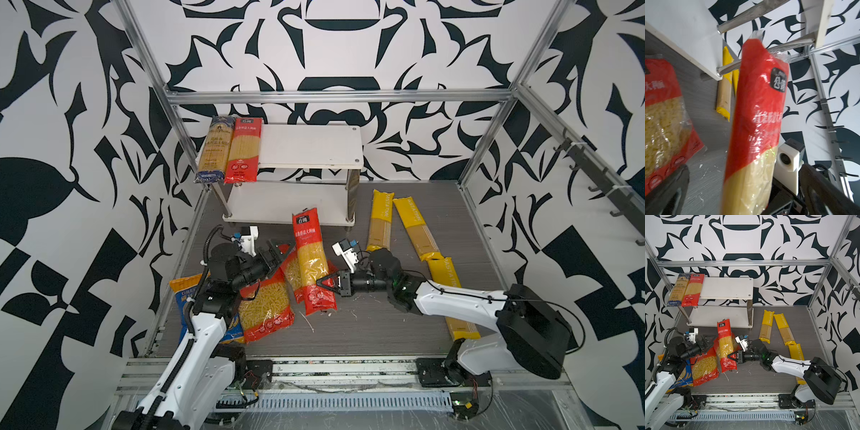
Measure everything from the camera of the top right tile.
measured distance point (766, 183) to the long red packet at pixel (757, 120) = 74 millimeters
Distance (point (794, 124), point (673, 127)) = 740 millimeters
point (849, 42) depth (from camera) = 779 millimeters
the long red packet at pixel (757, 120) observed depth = 126 millimeters
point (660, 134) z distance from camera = 201 millimeters
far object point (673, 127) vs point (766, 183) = Point (673, 127)
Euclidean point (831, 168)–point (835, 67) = 571 millimeters
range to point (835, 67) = 798 millimeters
